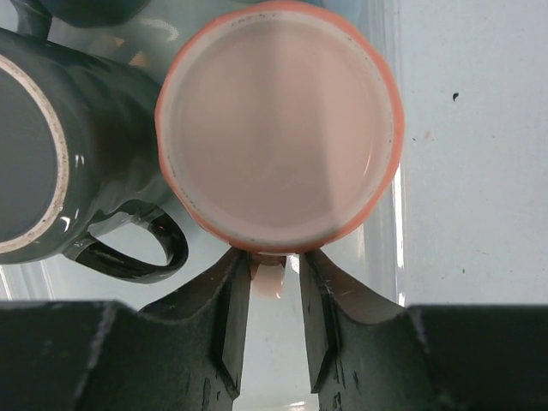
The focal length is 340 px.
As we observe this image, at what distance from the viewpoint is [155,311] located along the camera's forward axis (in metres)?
0.07

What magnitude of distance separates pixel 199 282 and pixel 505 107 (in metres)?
0.19

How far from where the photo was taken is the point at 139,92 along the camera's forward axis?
15.3cm

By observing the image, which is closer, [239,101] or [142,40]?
[239,101]

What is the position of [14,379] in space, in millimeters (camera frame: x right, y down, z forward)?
(-24, 16, 30)

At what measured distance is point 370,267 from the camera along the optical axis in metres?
0.20

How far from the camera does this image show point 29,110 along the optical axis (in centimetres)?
10.8

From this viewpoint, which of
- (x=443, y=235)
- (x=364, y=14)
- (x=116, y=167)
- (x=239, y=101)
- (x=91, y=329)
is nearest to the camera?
(x=91, y=329)

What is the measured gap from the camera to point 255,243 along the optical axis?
0.11 m

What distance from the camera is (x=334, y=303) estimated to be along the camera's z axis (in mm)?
78

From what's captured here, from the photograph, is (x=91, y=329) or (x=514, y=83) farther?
(x=514, y=83)

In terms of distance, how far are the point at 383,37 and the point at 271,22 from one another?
10.4 cm

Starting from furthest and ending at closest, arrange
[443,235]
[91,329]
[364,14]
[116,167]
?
[443,235] > [364,14] > [116,167] > [91,329]

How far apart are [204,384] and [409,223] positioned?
0.16m

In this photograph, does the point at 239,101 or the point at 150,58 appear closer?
the point at 239,101

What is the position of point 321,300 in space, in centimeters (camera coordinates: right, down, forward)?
(1.2, 2.4, 8.3)

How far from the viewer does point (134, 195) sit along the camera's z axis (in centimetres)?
14.7

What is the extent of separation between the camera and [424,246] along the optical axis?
19.9 cm

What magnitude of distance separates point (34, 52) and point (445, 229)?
0.21m

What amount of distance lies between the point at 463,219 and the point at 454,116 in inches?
2.36

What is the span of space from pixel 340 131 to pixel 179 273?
0.499ft

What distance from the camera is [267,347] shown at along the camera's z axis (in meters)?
0.22

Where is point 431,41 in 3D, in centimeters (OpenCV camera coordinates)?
(8.3, -8.7, 17.5)
